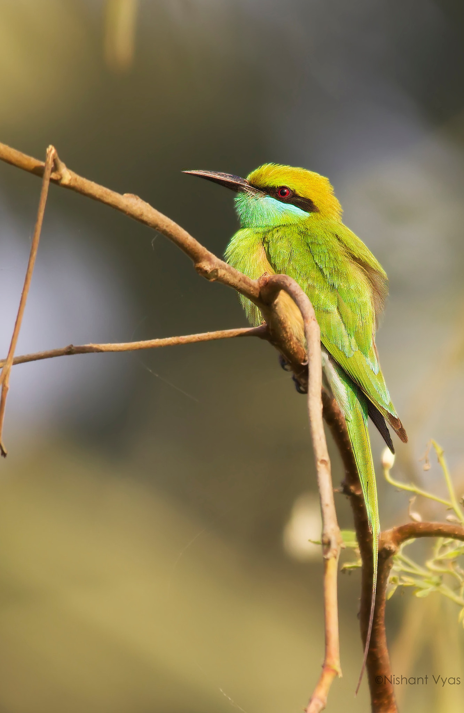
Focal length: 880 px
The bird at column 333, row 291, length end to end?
Approximately 7.9 in
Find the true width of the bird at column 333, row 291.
Approximately 2.1 in
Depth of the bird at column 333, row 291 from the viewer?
Approximately 12.8 in
